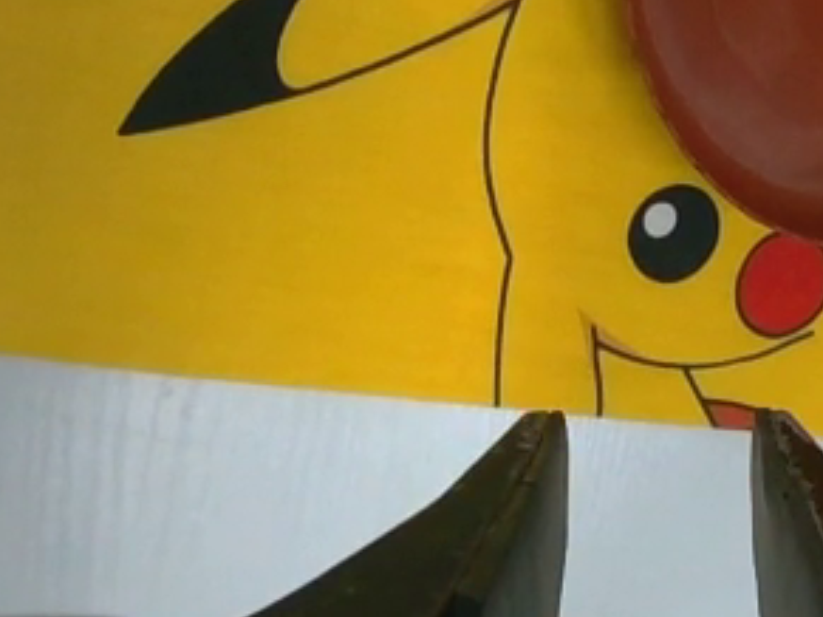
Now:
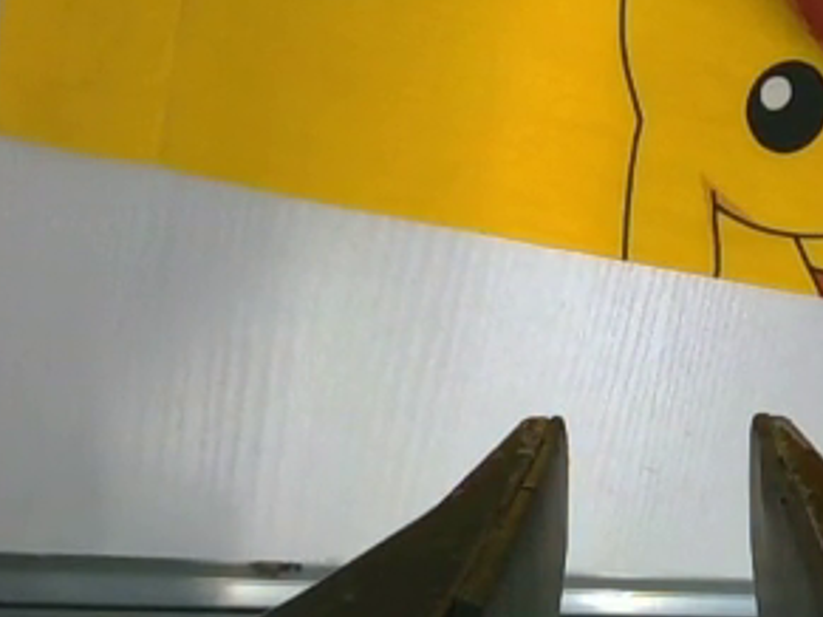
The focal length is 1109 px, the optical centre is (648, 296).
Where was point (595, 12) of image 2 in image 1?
[455, 146]
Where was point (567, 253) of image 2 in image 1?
[432, 404]
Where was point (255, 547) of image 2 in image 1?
out of view
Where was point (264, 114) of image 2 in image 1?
[71, 281]
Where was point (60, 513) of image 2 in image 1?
out of view
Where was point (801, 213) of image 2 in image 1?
[690, 343]
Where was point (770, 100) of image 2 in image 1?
[654, 228]
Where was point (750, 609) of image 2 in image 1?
out of view
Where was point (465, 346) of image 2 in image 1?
[319, 511]
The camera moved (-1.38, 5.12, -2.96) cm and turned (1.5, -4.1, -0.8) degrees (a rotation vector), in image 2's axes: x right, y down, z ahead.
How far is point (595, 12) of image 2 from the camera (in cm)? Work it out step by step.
In image 1: (455, 146)
Lens distortion: small
Without the rotation = (455, 146) rotated by (-1.5, 4.1, 0.8) degrees = (538, 175)
Parallax in y = 175 - 12 = 163 px
Pixels from centre = 175 - 296 = -121 px
Depth = (focal length · move down - pixels from centre · move ahead) / parallax = (1109 · 5.12 - (-121) · (-2.96)) / 163 = (5678.08 - 358.16) / 163 = 5319.92 / 163 = 32.6 cm
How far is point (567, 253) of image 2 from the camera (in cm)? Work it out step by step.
In image 1: (432, 404)
Lens distortion: small
Without the rotation = (432, 404) rotated by (-1.5, 4.1, 0.8) degrees = (511, 430)
Parallax in y = 430 - 253 = 177 px
Pixels from centre = 430 - 296 = 134 px
Depth = (focal length · move down - pixels from centre · move ahead) / parallax = (1109 · 5.12 - 134 · (-2.96)) / 177 = (5678.08 - (-396.64)) / 177 = 6074.72 / 177 = 34.3 cm
